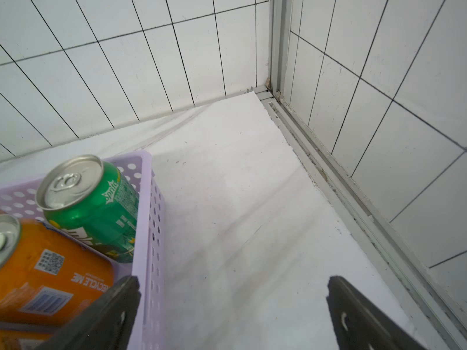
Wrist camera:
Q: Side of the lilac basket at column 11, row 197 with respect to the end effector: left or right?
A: Left.
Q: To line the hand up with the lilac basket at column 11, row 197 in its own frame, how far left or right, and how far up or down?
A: Left: 0.257 m, then down: 0.035 m.
